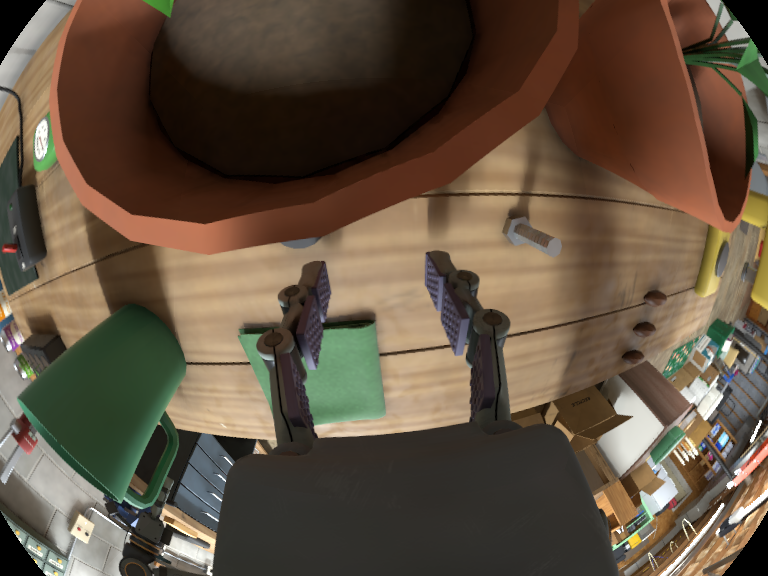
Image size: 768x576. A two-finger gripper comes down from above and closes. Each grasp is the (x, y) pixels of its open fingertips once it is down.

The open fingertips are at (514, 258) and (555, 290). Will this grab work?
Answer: No

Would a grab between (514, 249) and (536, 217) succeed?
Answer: Yes

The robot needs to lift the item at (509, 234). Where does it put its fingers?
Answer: [[504, 206], [546, 258]]

